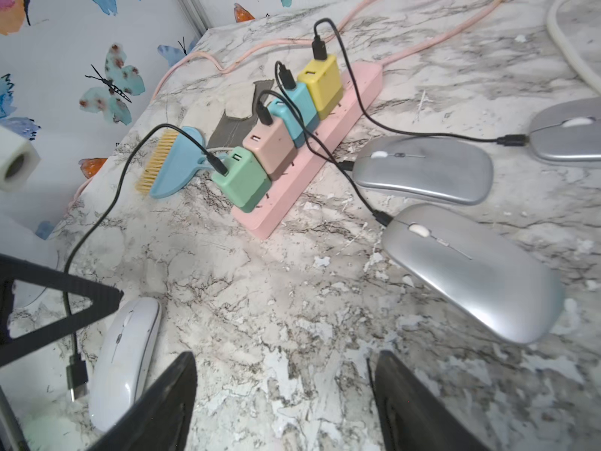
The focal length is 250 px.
From the white mouse @ (124, 363), how far is the pink strip @ (290, 202)? Tell me briefly. Close to 0.214 m.
Along the viewing direction, how far away is the white mouse @ (124, 363)? Tell me briefly. The white mouse @ (124, 363) sits about 0.221 m away.
Report the depth difference of the pink strip @ (290, 202) with respect to the point at (38, 265). Tell me briefly. The gap is 0.144 m.
how far away is the point at (476, 215) from the camera in this shot
Tell me briefly. Estimated at 0.219 m.
What's the distance from my viewpoint to the point at (461, 235)? Tell me briefly. I'd estimate 0.196 m.
In this picture, how far from the camera is the point at (284, 390)? Tell me briefly. About 0.197 m.
